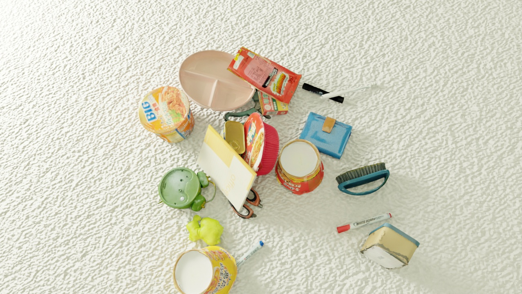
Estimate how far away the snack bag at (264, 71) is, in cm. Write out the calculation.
Edges: (232, 59), (295, 90)
True span ≈ 20.7 cm
Apparent span = √((295 - 232)² + (90 - 59)²) = 70 px
Focal length ≈ 370 px
Depth = focal length × true span / apparent span = 370 × 20.7 / 70 = 109.4 cm
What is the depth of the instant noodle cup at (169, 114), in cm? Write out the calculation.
Edges: (168, 86), (168, 142)
True span ≈ 16.6 cm
Apparent span = 142 - 86 = 56 px
Depth = focal length × true span / apparent span = 370 × 16.6 / 56 = 109.7 cm
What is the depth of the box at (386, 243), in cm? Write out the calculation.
Edges: (369, 234), (410, 259)
True span ≈ 11.3 cm
Apparent span = √((410 - 369)² + (259 - 234)²) = 48 px
Depth = focal length × true span / apparent span = 370 × 11.3 / 48 = 87.1 cm
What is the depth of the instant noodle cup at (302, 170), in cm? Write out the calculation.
Edges: (299, 138), (299, 194)
True span ≈ 15.1 cm
Apparent span = 194 - 138 = 56 px
Depth = focal length × true span / apparent span = 370 × 15.1 / 56 = 99.8 cm
